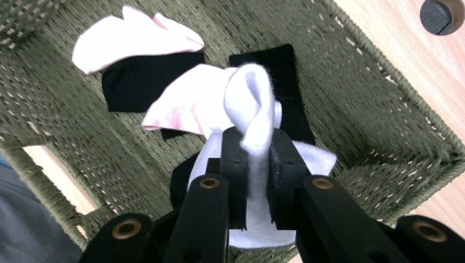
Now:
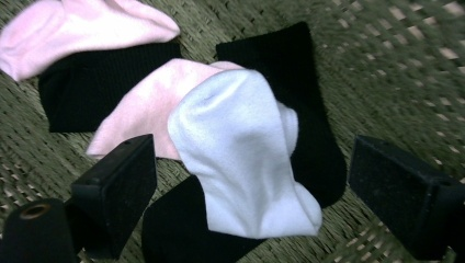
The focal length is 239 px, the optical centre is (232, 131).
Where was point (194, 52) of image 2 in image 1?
[213, 59]
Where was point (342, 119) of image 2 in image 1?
[314, 111]
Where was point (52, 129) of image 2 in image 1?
[109, 109]
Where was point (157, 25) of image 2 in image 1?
[189, 40]
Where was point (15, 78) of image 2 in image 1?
[85, 71]
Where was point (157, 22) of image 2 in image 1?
[189, 37]
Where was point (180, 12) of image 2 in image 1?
[204, 30]
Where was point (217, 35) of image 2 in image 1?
[230, 48]
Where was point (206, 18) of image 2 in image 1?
[223, 35]
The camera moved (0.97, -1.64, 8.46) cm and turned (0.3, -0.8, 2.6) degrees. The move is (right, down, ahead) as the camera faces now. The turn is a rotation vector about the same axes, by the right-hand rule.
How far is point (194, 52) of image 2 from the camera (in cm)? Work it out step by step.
Same point in image 1: (213, 59)
Lens distortion: small
With the camera's turn undone = (213, 59) rotated by (-0.3, 0.8, -2.6) degrees = (213, 61)
Parallax in x = 213 - 194 = 19 px
Pixels from centre = 213 - 232 = -19 px
Depth = (focal length * move right - pixels from centre * move ahead) / parallax = (239 * 0.97 - (-19) * 8.46) / 19 = (231.83 - (-160.74)) / 19 = 392.57 / 19 = 20.7 cm
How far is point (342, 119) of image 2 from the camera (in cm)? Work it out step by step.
Same point in image 1: (314, 111)
Lens distortion: small
With the camera's turn undone = (314, 111) rotated by (-0.3, 0.8, -2.6) degrees = (317, 108)
Parallax in x = 317 - 342 = -25 px
Pixels from centre = 317 - 232 = 85 px
Depth = (focal length * move right - pixels from centre * move ahead) / parallax = (239 * 0.97 - 85 * 8.46) / (-25) = (231.83 - 719.1) / (-25) = -487.27 / (-25) = 19.5 cm
